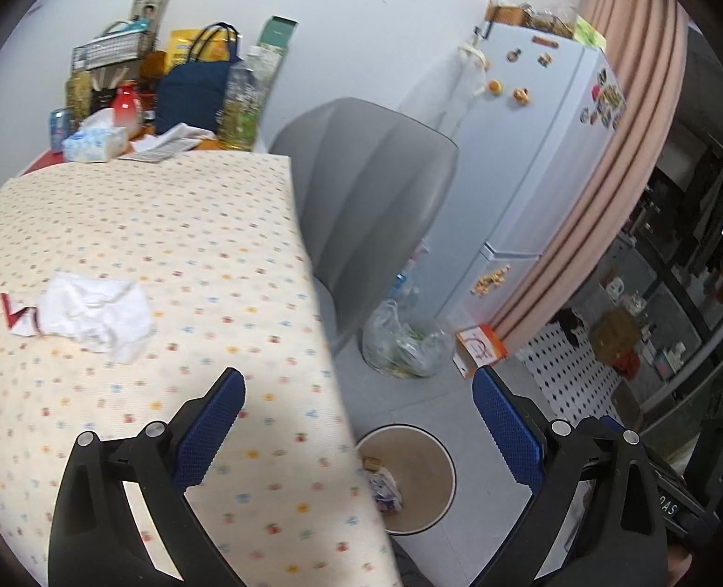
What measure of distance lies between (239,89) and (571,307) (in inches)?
115.05

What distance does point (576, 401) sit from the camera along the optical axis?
1380 millimetres

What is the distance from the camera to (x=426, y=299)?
125.0 cm

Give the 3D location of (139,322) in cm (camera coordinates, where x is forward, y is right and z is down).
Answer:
(19.4, -19.3, 2.6)

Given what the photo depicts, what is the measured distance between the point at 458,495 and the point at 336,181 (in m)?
1.130

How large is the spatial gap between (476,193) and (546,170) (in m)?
0.299

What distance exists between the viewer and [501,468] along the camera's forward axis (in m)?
0.955

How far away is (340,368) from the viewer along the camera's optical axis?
3.607ft

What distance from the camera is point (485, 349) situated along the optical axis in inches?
50.34

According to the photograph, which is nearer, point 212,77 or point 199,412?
point 199,412

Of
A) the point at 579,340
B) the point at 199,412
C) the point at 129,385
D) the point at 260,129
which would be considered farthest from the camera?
the point at 579,340

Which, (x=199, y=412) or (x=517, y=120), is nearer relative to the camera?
(x=199, y=412)

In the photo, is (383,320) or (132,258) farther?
(383,320)

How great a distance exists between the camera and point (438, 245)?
1.157m

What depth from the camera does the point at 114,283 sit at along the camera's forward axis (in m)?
0.205

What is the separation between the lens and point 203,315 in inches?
8.97

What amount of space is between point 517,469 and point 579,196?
134.5 centimetres

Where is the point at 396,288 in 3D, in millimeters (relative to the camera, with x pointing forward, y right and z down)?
(1117, 136, -18)

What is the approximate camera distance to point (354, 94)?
869 mm

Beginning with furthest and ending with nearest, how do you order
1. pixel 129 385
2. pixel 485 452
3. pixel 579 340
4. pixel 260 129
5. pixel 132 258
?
1. pixel 579 340
2. pixel 485 452
3. pixel 260 129
4. pixel 132 258
5. pixel 129 385

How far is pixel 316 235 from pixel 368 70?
2.216 feet

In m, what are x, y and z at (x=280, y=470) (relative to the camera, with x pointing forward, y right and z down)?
(0.164, -0.055, 0.121)

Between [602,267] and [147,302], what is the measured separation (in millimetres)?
2875
